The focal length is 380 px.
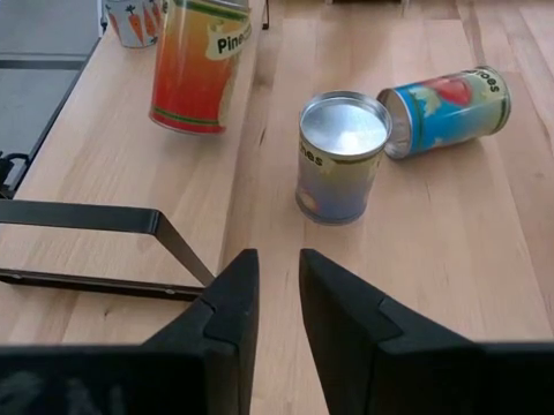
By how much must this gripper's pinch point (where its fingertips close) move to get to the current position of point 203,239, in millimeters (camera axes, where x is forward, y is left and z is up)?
(181, 59, -6)

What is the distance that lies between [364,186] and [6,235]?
29.8 cm

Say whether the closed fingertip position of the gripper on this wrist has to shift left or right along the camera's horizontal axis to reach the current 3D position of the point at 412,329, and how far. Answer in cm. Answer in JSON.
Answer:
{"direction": "right", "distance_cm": 2.1}

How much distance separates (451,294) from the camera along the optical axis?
311 mm

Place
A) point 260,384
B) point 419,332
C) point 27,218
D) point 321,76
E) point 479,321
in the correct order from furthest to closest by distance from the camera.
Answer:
point 321,76 → point 479,321 → point 260,384 → point 27,218 → point 419,332

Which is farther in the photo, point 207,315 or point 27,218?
point 27,218

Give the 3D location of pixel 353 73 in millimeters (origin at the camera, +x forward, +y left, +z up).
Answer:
(465, -92, 164)

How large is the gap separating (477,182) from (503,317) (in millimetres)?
131

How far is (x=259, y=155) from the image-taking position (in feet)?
1.300

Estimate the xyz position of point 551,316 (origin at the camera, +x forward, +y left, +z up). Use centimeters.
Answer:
(30.1, -20.9, -8.3)

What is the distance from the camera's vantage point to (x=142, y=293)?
30.8 cm

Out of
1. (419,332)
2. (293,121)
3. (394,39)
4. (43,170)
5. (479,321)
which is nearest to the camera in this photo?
(419,332)

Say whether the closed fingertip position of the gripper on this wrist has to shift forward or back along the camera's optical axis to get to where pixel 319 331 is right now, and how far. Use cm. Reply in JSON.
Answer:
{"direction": "back", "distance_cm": 1.9}

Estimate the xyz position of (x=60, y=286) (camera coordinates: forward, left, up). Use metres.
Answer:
(0.312, 0.190, -0.069)

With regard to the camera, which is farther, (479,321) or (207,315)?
(479,321)

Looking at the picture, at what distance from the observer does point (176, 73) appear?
0.278 metres

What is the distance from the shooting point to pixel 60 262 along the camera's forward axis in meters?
0.281

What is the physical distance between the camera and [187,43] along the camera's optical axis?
26.6 cm

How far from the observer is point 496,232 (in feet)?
1.121

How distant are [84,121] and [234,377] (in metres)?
0.376

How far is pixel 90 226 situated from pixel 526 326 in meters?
0.315

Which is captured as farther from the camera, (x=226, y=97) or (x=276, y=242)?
(x=276, y=242)

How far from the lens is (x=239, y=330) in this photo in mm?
63

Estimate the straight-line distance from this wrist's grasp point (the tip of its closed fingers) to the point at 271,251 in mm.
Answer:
226

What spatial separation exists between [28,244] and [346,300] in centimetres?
30.5

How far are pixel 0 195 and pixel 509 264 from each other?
46.4 cm

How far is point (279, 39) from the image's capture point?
0.508m
